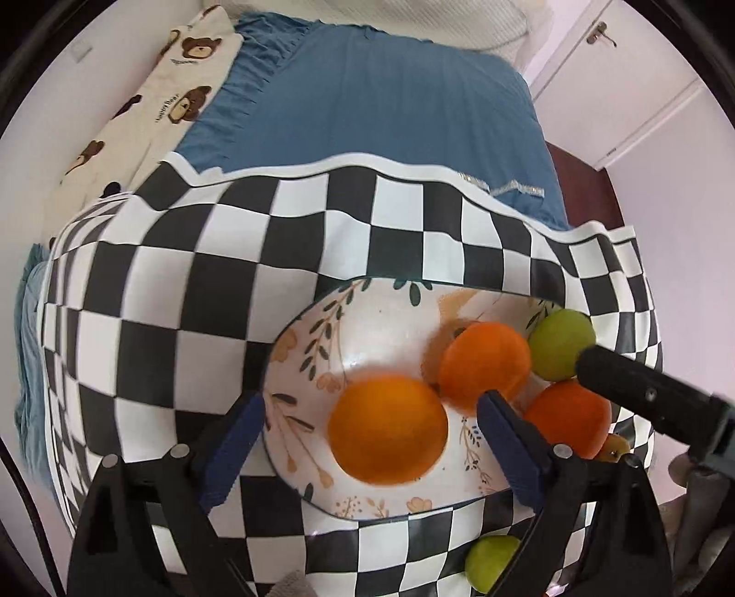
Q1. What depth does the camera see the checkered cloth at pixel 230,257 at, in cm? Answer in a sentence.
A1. The camera sees the checkered cloth at pixel 230,257 at a depth of 14.2 centimeters.

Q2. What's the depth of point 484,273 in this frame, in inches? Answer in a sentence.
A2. The distance from the camera to point 484,273 is 8.0 inches.

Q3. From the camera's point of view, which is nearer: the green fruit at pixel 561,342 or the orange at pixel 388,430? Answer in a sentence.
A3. In the comparison between the green fruit at pixel 561,342 and the orange at pixel 388,430, the closer to the camera is the orange.

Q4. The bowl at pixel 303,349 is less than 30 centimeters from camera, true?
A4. Yes.

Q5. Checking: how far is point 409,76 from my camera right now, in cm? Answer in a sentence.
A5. In camera coordinates, point 409,76 has a depth of 67.0 centimeters.

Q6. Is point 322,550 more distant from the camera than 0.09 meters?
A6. Yes.

